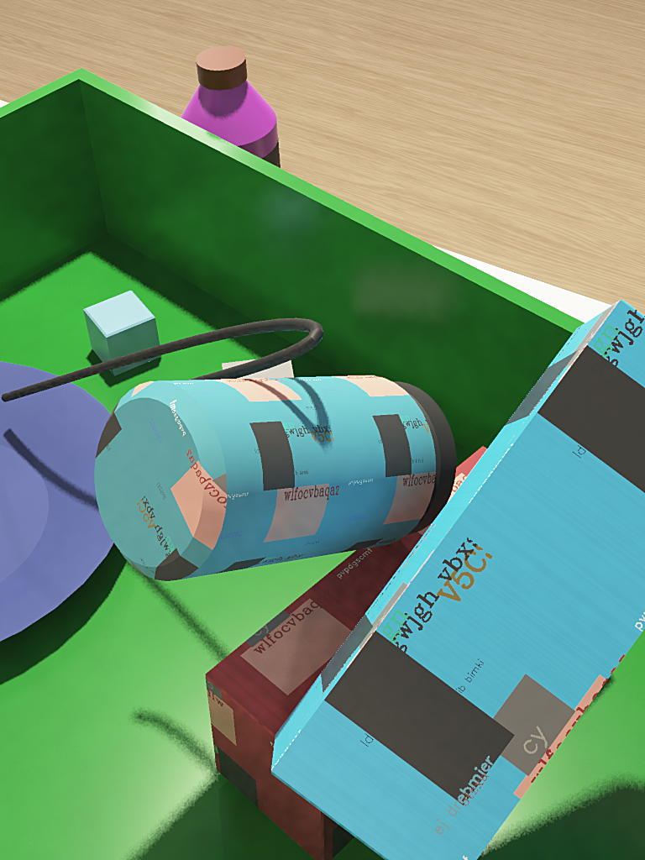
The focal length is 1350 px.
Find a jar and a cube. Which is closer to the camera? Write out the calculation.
Jar: pixel (269, 470), depth ≈ 49.5 cm
Cube: pixel (121, 329), depth ≈ 79.7 cm
Depths: 49.5 < 79.7
Closer to the camera: jar
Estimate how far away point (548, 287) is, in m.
0.864
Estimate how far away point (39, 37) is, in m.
2.766
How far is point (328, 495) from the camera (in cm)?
51.9
